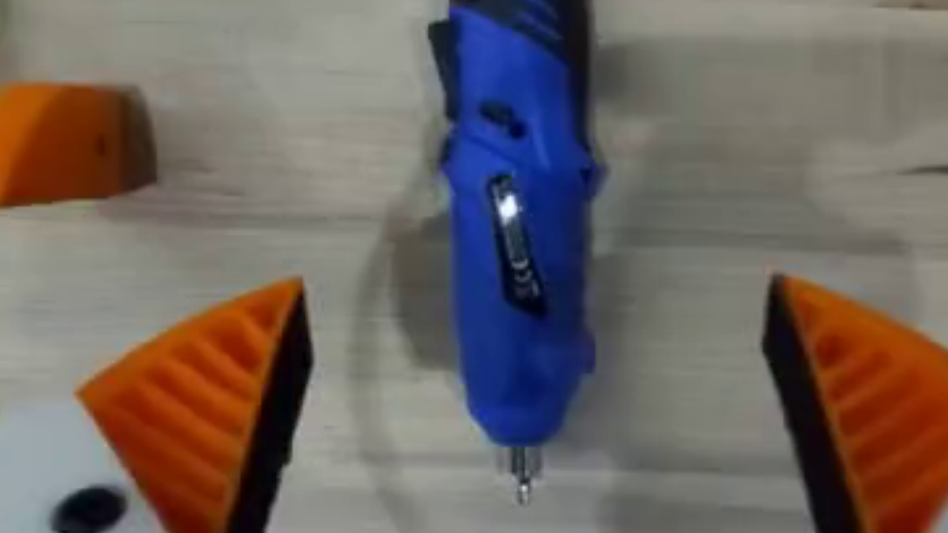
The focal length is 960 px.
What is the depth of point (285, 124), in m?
0.358
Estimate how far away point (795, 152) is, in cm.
35.7
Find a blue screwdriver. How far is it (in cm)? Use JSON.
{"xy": [515, 35], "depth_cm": 31.6}
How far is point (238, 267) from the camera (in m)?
0.364
